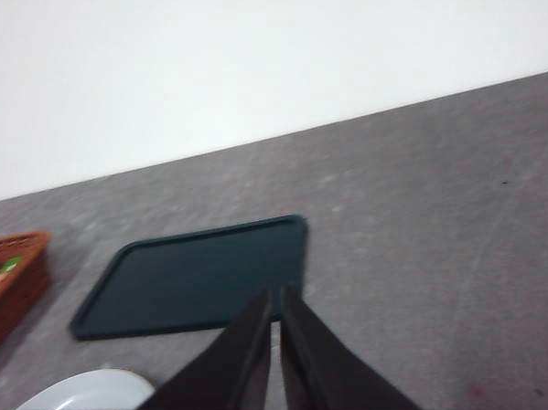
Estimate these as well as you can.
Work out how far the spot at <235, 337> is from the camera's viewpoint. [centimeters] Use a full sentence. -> The estimated depth of the spot at <235, 337> from the camera is 9.1 cm.
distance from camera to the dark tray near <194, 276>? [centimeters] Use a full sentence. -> Seen from the camera, the dark tray near <194, 276> lies at a depth of 47.9 cm.
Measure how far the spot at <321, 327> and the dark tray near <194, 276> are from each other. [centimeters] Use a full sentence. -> The segment joining the spot at <321, 327> and the dark tray near <194, 276> has a length of 40.1 cm.
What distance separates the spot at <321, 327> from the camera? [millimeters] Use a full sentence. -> From where the picture was taken, the spot at <321, 327> is about 95 mm away.
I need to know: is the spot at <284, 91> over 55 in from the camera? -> No.
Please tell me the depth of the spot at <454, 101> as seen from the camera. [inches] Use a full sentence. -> From the viewpoint of this photo, the spot at <454, 101> is 26.1 in away.
